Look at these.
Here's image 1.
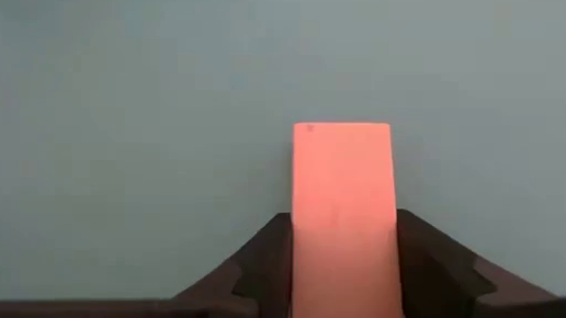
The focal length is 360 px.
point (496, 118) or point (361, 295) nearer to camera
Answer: Point (361, 295)
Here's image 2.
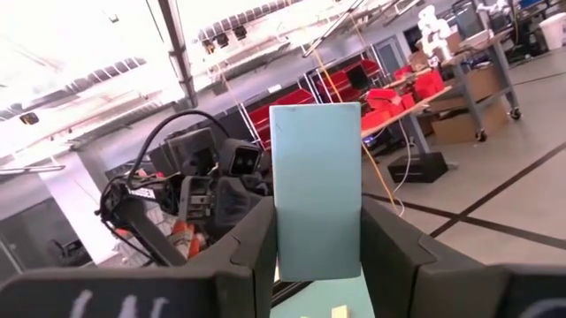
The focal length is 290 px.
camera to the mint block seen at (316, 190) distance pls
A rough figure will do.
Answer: Approx. 0.10 m
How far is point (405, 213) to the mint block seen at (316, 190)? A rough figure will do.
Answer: Approx. 2.53 m
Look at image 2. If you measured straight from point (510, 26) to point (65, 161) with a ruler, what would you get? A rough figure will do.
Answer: Approx. 7.03 m
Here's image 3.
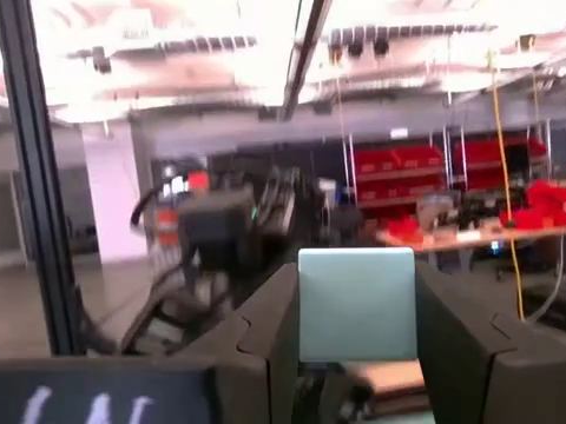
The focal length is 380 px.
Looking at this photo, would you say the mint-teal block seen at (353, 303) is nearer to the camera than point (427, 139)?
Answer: Yes
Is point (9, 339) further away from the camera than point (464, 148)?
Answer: No
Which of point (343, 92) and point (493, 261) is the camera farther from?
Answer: Point (343, 92)
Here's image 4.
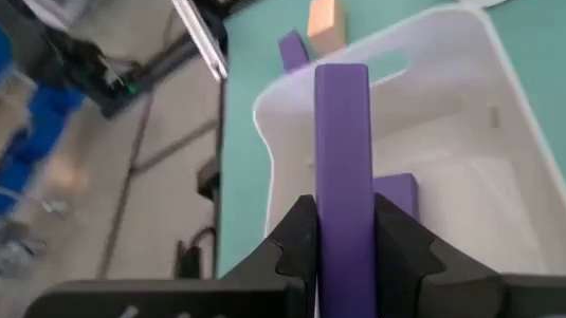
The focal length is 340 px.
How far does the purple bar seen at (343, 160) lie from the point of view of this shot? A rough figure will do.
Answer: Approx. 0.09 m
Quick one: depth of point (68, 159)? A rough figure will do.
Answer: Approx. 3.03 m
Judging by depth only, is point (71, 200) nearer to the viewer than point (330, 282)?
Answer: No
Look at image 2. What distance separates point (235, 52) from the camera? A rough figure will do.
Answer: Approx. 4.17 m
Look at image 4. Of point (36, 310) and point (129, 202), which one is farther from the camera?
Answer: Point (129, 202)
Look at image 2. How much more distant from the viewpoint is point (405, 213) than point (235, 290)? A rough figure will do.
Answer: Approx. 2.33 m
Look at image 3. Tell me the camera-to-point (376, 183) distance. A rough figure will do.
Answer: Approx. 4.27 m
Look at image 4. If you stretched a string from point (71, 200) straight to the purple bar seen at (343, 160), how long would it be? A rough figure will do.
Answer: Approx. 3.09 m
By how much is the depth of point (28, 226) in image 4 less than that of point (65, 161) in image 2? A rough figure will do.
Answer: 1.64 m
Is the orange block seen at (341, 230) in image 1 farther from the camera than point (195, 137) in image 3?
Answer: No
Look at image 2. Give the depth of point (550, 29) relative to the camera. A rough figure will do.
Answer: Approx. 4.10 m
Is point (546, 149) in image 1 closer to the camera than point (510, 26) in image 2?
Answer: Yes
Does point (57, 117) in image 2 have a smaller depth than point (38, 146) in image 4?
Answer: No
